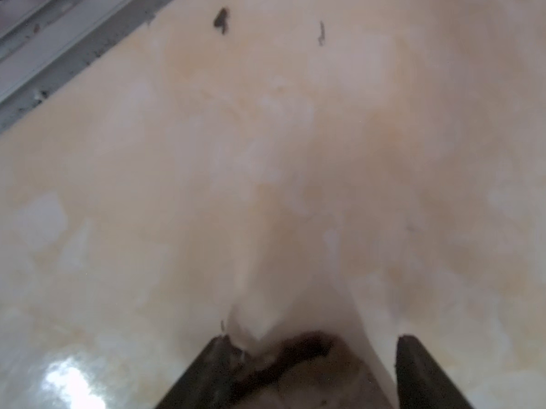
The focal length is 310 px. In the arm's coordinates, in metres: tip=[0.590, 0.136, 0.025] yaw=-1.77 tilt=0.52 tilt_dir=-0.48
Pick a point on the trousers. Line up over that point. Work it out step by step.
Trousers: at (286, 360)
Where the gripper would land: (308, 342)
Error right in the picture ≈ -0.008 m
Error up in the picture ≈ -0.005 m
Picture right, in the arm's axes = (cos(yaw), sin(yaw)) = (cos(-1.77), sin(-1.77)) = (-0.198, -0.980)
Picture up, in the arm's axes = (-sin(yaw), cos(yaw)) = (0.980, -0.198)
Move = error right · picture right + error up · picture up = -0.008 · (-0.198, -0.980) + (-0.005) · (0.980, -0.198) = (-0.003, 0.009) m
New position = tip + move = (0.590, 0.136) + (-0.003, 0.009) = (0.587, 0.145) m
Length of the move = √((-0.003)² + 0.009²) = 0.009 m
Lined up before the move (within 0.02 m)? 0.009 < 0.02, so yes
